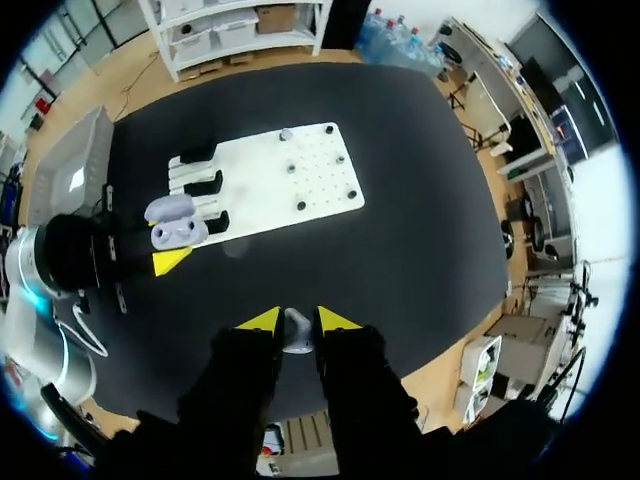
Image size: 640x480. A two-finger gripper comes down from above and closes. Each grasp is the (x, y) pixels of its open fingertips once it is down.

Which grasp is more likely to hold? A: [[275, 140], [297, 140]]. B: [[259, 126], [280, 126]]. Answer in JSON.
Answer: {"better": "A", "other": "misses"}

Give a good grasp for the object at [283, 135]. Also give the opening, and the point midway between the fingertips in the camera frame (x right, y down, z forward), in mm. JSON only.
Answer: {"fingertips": [[276, 141], [296, 142]], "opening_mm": 32, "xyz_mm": [-33, -144, 312]}

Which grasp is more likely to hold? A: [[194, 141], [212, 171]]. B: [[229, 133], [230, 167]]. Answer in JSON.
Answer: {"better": "A", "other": "slips"}

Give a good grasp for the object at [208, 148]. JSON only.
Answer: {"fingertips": [[202, 140], [203, 173]]}

